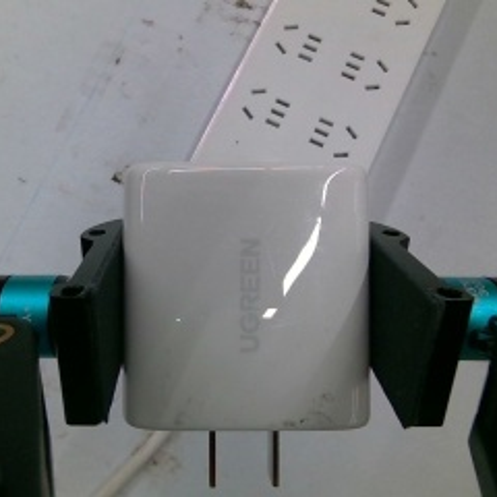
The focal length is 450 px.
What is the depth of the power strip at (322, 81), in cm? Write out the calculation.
True size ~ 8.5 cm
Endpoints: (249, 48), (392, 114)
Size in pixels = sqrt((392 - 249)**2 + (114 - 48)**2) = 157 px
Distance = focal length * true size / size in pixels = 450 * 8.5 / 157 = 24.4 cm
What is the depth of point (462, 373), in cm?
24.2
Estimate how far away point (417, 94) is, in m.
0.269
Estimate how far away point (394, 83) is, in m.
0.241
